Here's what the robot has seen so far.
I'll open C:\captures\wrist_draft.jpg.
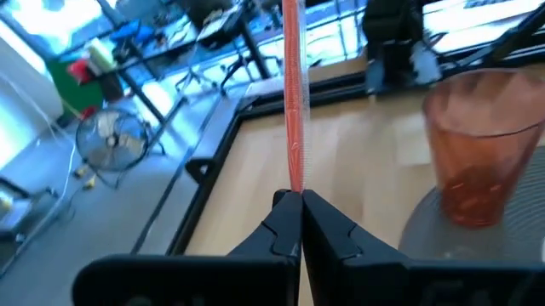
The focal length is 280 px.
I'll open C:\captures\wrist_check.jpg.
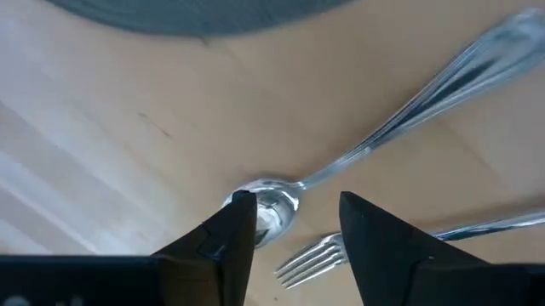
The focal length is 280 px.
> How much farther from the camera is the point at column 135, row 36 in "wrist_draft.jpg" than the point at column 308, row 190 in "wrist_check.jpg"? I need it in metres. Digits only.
2.18
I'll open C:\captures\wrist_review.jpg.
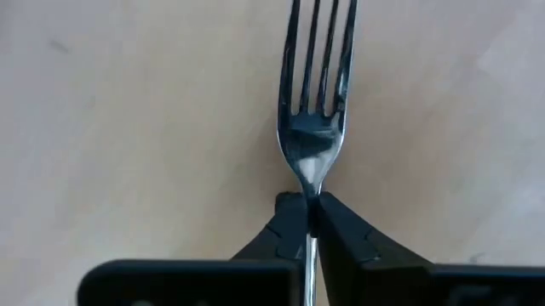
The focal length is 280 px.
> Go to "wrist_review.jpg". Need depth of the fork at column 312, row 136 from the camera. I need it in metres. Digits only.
0.09
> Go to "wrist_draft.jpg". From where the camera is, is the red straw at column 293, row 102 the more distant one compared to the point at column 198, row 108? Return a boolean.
False
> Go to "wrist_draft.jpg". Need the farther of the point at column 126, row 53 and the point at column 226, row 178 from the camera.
point at column 126, row 53
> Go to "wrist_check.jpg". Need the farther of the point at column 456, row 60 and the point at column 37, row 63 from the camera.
point at column 37, row 63
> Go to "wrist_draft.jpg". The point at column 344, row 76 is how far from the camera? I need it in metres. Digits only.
0.61
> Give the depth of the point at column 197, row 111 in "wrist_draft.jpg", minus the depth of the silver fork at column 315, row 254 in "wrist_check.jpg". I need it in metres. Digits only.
2.77
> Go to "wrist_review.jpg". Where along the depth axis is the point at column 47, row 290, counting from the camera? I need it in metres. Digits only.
0.12
